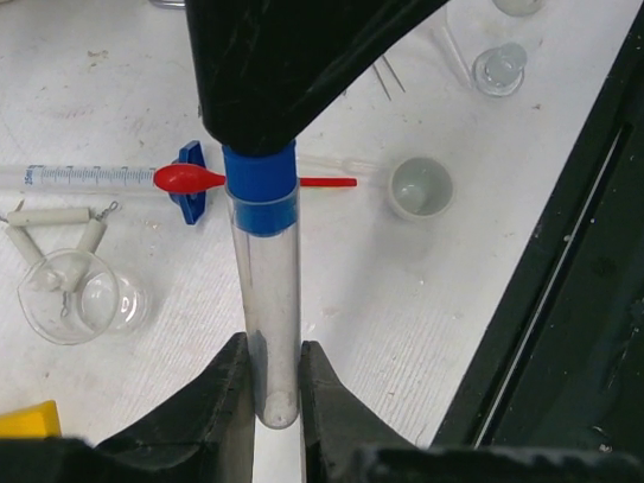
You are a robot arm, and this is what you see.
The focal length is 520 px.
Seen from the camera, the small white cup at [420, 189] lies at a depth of 37.3 cm.
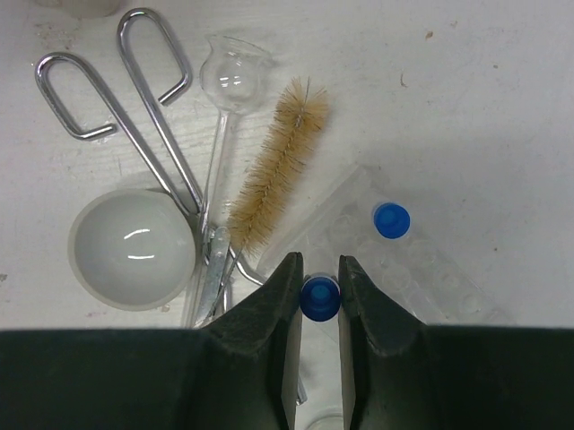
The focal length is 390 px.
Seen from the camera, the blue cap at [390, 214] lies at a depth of 21.0 cm.
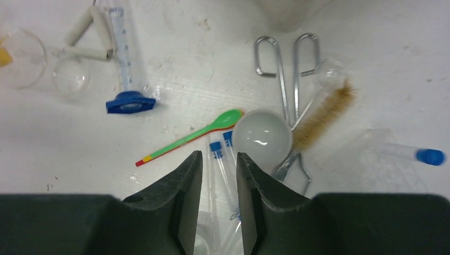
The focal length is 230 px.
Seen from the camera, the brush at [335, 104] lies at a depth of 26.4 cm.
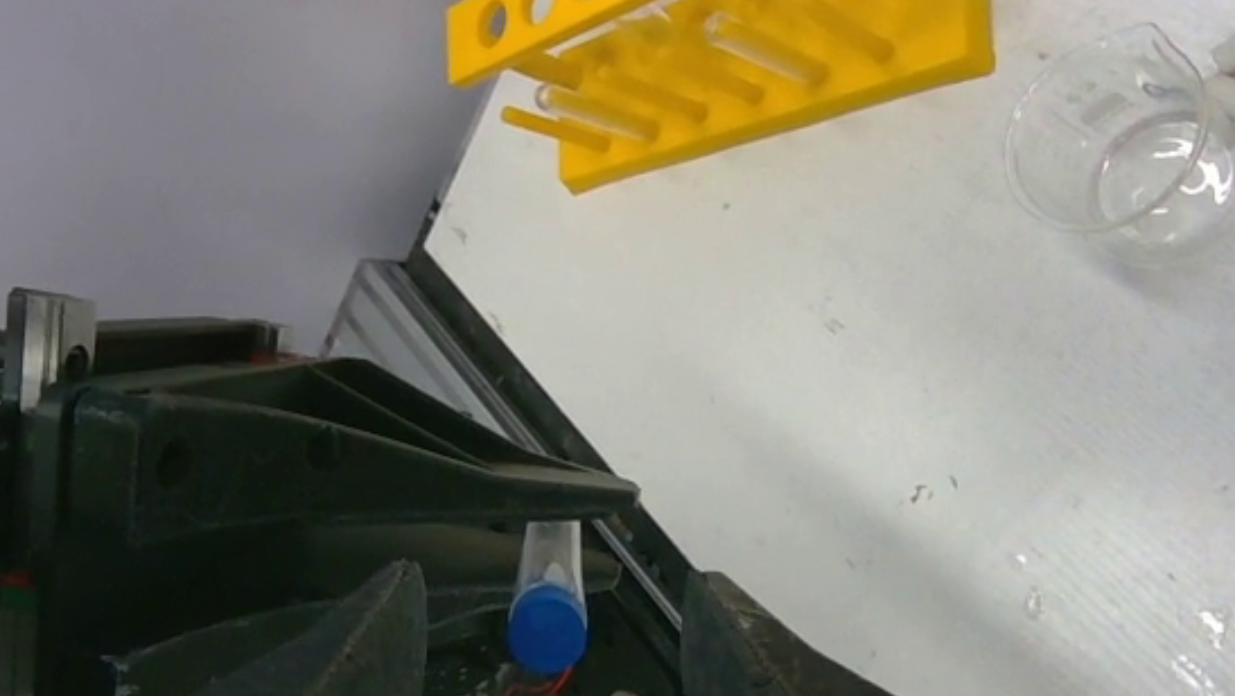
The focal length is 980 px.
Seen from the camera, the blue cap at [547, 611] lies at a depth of 16.2 cm.
